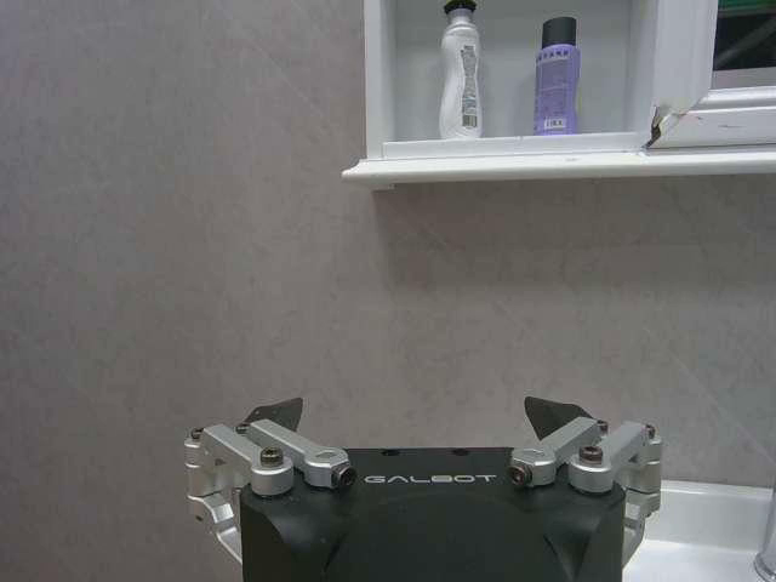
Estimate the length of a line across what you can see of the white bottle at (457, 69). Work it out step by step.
Actual size ≈ 3.5 cm
Endpoints: (444, 69), (478, 69)
Size in pixels = 478 - 444 = 34 px
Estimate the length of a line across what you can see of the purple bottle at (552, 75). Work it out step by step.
Actual size ≈ 4.1 cm
Endpoints: (536, 75), (578, 77)
Size in pixels = sqrt((578 - 536)^2 + (77 - 75)^2) = 42 px
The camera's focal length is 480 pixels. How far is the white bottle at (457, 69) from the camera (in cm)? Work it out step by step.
Distance = focal length * actual size / size in pixels = 480 * 3.5 / 34 = 49.4 cm
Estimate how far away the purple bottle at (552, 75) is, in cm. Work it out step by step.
Distance = focal length * actual size / size in pixels = 480 * 4.1 / 42 = 46.9 cm
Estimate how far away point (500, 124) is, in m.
0.560
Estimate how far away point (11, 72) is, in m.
0.665
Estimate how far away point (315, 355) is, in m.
0.646
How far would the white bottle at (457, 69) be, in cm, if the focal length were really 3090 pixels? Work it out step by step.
Distance = focal length * actual size / size in pixels = 3090 * 3.5 / 34 = 318.1 cm
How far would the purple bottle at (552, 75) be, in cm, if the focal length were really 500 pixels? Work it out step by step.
Distance = focal length * actual size / size in pixels = 500 * 4.1 / 42 = 48.8 cm
